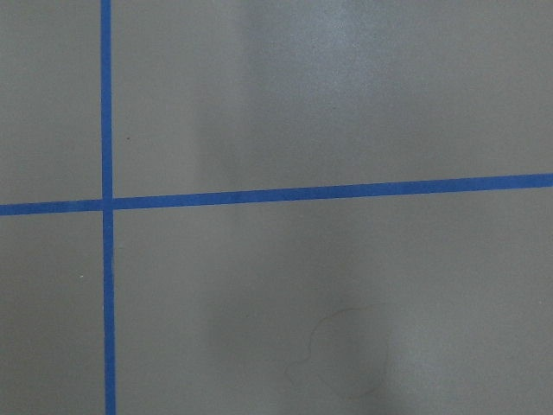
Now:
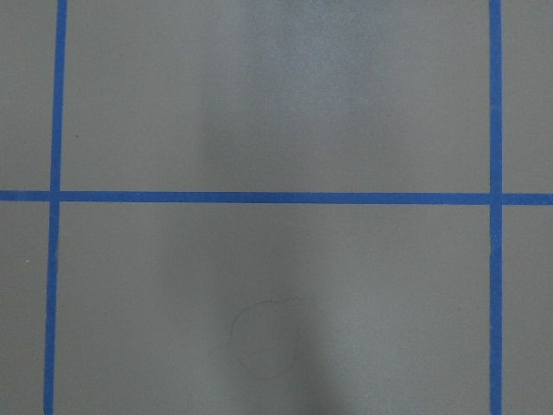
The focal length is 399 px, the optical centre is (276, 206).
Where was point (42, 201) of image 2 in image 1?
[95, 210]
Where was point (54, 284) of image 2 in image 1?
[111, 299]
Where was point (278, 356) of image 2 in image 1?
[365, 372]
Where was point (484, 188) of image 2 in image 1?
out of view
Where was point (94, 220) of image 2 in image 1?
[151, 227]
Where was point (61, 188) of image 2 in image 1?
[114, 196]
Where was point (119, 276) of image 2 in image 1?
[181, 288]
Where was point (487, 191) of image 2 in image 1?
out of view
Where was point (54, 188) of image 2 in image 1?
[106, 196]
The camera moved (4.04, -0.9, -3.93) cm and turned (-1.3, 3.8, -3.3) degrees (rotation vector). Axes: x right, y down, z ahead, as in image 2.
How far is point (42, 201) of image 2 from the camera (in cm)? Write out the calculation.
Match in image 1: (95, 210)
Lens distortion: small
Without the rotation = (95, 210) rotated by (1.3, -3.8, 3.3) degrees = (62, 189)
Shift in x = 62 − 42 = 20 px
Pixels from centre = 62 − 276 = -214 px
Depth = (focal length × move right − pixels from centre × move ahead) ÷ shift = (399 × 4.04 − (-214) × (-3.93)) ÷ 20 = (1611.96 − 841.02) ÷ 20 = 770.94 ÷ 20 = 38.5 cm
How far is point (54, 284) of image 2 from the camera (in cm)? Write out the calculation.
Match in image 1: (111, 299)
Lens distortion: small
Without the rotation = (111, 299) rotated by (1.3, -3.8, 3.3) degrees = (75, 282)
Shift in x = 75 − 54 = 21 px
Pixels from centre = 75 − 276 = -201 px
Depth = (focal length × move right − pixels from centre × move ahead) ÷ shift = (399 × 4.04 − (-201) × (-3.93)) ÷ 21 = (1611.96 − 789.93) ÷ 21 = 822.03 ÷ 21 = 39.1 cm
